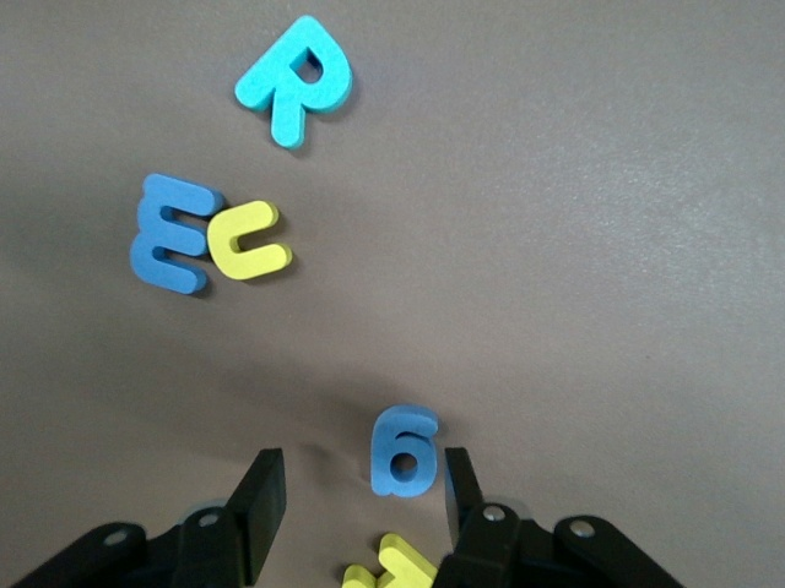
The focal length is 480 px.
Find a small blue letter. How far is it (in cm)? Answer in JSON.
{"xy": [405, 451], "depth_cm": 16.7}
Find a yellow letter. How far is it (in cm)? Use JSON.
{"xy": [393, 566], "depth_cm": 17.7}
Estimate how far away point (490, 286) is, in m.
0.162
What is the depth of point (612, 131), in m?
0.152
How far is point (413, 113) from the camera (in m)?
0.153
